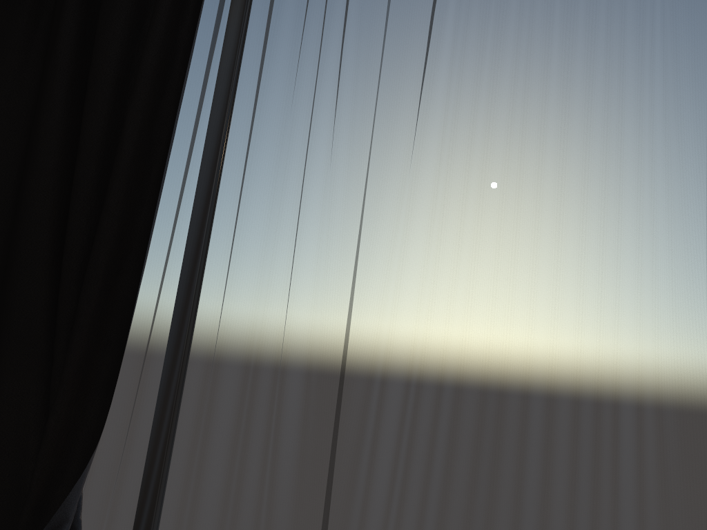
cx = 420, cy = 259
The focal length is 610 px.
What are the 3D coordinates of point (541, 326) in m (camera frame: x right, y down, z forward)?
(0.37, 0.21, 1.86)

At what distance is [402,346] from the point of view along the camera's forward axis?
193 centimetres

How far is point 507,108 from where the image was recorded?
6.78ft

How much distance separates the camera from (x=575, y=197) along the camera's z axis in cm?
194

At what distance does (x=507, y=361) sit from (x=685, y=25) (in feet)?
4.03

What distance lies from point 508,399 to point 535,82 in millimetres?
1055

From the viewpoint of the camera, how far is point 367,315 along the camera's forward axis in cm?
200

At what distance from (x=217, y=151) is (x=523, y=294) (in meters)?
1.28

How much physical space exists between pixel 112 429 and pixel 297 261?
89cm

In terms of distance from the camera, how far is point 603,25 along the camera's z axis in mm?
2036

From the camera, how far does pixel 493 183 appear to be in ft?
6.50

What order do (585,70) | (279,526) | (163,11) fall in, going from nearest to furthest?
(279,526), (585,70), (163,11)

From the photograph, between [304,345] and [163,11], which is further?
[163,11]

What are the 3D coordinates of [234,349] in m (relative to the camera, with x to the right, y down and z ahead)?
(-0.63, 0.31, 2.07)

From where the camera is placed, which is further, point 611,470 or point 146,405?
point 146,405

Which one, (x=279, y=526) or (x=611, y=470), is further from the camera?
(x=279, y=526)

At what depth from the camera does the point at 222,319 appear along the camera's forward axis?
206 centimetres

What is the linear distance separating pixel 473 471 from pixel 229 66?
1.75 m

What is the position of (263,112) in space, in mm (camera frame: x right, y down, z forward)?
(-574, -538, 2224)

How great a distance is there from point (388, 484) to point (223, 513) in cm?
57

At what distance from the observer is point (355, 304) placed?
2.00m

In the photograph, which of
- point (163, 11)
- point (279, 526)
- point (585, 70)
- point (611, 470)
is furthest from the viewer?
point (163, 11)

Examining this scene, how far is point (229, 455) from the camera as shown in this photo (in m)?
2.02
